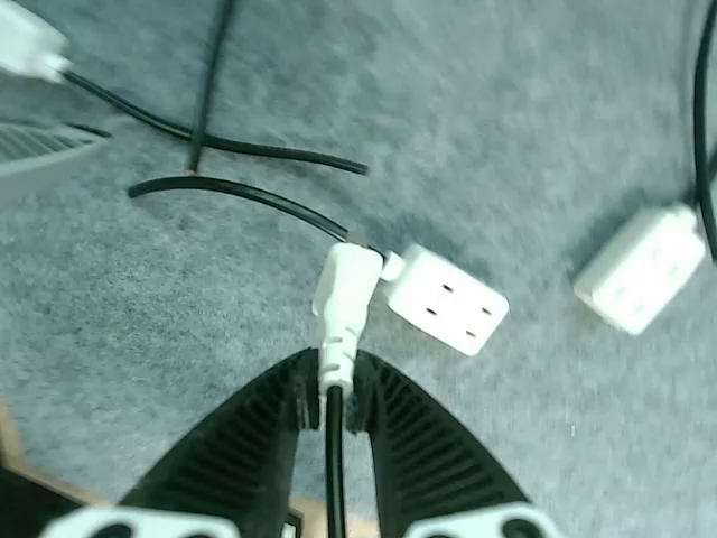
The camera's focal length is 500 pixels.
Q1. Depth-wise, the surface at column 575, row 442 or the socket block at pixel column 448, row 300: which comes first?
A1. The socket block at pixel column 448, row 300.

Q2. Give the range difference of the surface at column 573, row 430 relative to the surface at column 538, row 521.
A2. ~18 centimeters.

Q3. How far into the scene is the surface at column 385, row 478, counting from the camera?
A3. ~9 centimeters.

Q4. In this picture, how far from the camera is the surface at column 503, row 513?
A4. ~8 centimeters.

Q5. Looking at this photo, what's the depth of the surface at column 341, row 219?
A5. ~22 centimeters.

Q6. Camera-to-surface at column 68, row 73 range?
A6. ~20 centimeters.

